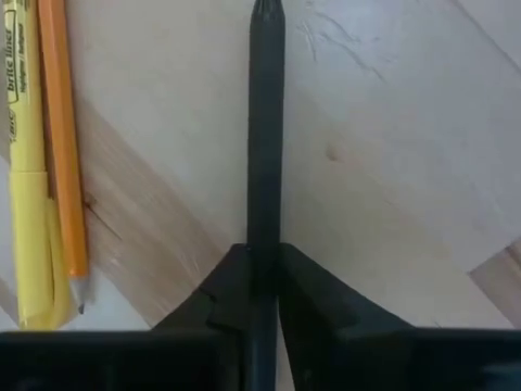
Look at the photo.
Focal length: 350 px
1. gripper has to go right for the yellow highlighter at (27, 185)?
No.
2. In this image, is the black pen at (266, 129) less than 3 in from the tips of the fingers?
Yes.
